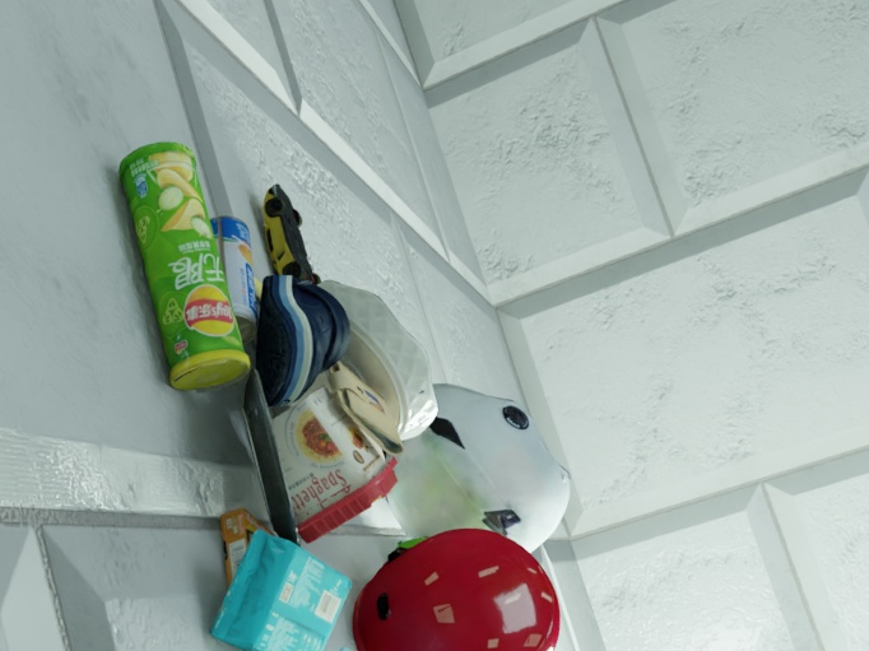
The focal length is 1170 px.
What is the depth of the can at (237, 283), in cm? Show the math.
Edge pixels: (222, 216), (252, 345)
Physical size parallel to the image plane ≈ 13.1 cm
Size in pixels = √((252 − 222)² + (345 − 216)²) = 132 px
Distance = focal length × physical size / size in pixels = 1170 × 13.1 / 132 = 116.1 cm
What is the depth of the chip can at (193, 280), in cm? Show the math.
Edge pixels: (153, 142), (214, 387)
Physical size parallel to the image plane ≈ 22.2 cm
Size in pixels = √((214 − 153)² + (387 − 142)²) = 252 px
Distance = focal length × physical size / size in pixels = 1170 × 22.2 / 252 = 103.1 cm
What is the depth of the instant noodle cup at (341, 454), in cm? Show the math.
Edge pixels: (290, 406), (362, 512)
Physical size parallel to the image plane ≈ 12.9 cm
Size in pixels = √((362 − 290)² + (512 − 406)²) = 128 px
Distance = focal length × physical size / size in pixels = 1170 × 12.9 / 128 = 117.9 cm
